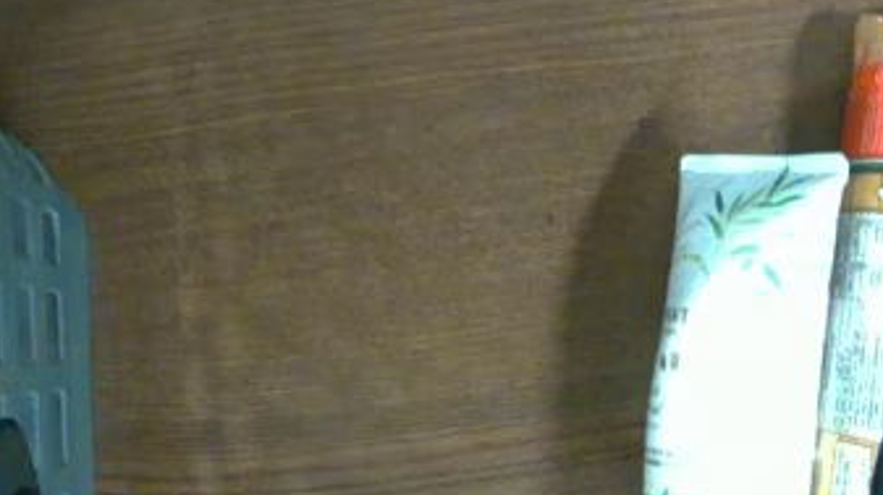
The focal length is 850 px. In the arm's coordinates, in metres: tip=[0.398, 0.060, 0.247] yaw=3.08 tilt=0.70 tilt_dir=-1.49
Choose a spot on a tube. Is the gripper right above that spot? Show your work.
Tube: at (734, 386)
Spot straight below the gripper: (533, 394)
Offset right in the picture ≈ 0.072 m
Offset up in the picture ≈ 0.005 m
Picture right, in the arm's axes = (cos(yaw), sin(yaw)) = (cos(3.08), sin(3.08)) = (-0.998, 0.062)
Picture up, in the arm's axes = (-sin(yaw), cos(yaw)) = (-0.062, -0.998)
Move = offset right × picture right + offset up × picture up = 0.072 × (-0.998, 0.062) + 0.005 × (-0.062, -0.998) = (-0.072, -0.001) m
Target = tip + move = (0.398, 0.060) + (-0.072, -0.001) = (0.326, 0.059) m
Distance to move = √((-0.072)² + (-0.001)²) = 0.072 m
Lined up (within 0.02 m)? 0.072 ≥ 0.02, so no
